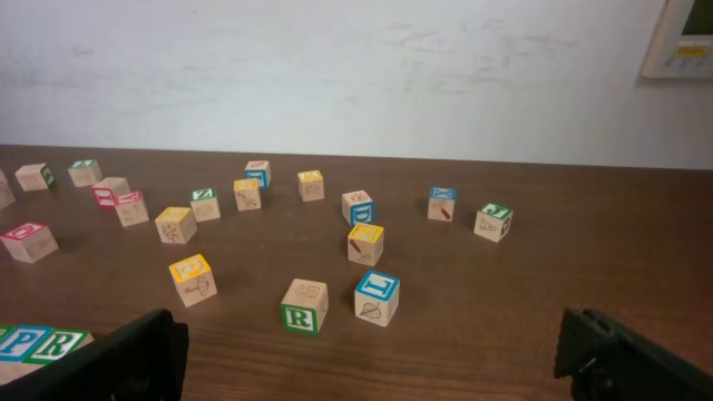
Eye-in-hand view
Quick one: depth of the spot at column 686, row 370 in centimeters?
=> 6.0 cm
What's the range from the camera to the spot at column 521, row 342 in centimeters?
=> 29.4 cm
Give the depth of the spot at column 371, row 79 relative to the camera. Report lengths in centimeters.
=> 59.2 cm
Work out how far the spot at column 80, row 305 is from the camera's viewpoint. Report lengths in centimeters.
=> 33.7 cm
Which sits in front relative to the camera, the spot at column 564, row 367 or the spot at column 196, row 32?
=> the spot at column 564, row 367
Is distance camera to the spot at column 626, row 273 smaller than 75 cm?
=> yes
